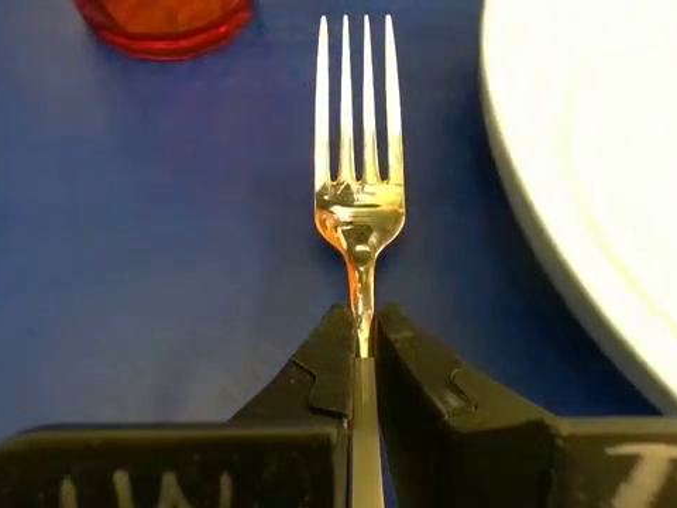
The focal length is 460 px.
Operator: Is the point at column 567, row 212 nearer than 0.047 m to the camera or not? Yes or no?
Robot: no
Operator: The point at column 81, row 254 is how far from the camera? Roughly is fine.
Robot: about 0.13 m
